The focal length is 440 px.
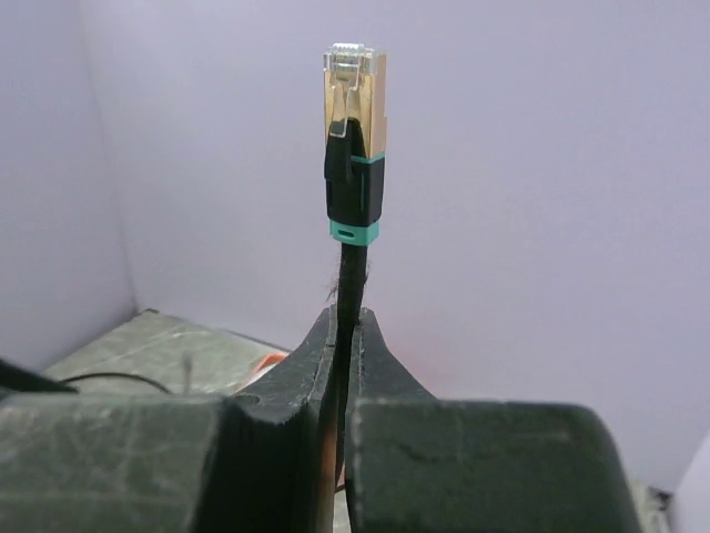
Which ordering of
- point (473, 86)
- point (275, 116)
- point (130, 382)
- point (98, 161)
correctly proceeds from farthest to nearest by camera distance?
point (98, 161) → point (130, 382) → point (275, 116) → point (473, 86)

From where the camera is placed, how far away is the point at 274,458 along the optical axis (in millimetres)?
50

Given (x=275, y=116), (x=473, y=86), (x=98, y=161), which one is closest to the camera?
(x=473, y=86)

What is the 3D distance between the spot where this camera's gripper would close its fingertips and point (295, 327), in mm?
800

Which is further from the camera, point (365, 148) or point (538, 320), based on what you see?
point (538, 320)

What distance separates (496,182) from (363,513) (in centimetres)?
65.3

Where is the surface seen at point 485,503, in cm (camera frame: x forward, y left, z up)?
(2.9, -0.8, -1.6)

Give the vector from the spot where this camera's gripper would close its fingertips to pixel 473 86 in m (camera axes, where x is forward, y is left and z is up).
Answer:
(0.451, -0.157, 0.264)

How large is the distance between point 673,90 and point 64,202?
40.89 inches

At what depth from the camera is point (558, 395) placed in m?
0.738

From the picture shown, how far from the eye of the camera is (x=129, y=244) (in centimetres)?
103.0

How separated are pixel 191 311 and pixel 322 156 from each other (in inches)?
21.44

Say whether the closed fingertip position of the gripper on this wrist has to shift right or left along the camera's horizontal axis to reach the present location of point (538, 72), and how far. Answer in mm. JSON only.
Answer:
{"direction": "right", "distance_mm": 233}

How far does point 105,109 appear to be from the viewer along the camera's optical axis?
0.888m

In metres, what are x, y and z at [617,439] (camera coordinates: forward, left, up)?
(0.724, -0.426, -0.293)

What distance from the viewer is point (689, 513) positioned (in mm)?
667

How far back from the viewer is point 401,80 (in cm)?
63.6

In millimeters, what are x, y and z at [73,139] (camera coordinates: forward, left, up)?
(860, 576, 248)

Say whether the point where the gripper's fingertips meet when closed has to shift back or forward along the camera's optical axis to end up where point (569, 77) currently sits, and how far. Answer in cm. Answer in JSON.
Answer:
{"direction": "forward", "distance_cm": 40.2}

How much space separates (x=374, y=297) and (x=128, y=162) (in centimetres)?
60.2

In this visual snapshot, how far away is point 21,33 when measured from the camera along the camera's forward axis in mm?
739

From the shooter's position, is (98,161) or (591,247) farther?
(98,161)

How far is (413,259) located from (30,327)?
765mm

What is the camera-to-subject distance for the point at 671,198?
0.557m

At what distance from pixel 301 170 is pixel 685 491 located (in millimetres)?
819

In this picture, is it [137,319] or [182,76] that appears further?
[137,319]

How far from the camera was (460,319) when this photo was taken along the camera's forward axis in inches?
29.76
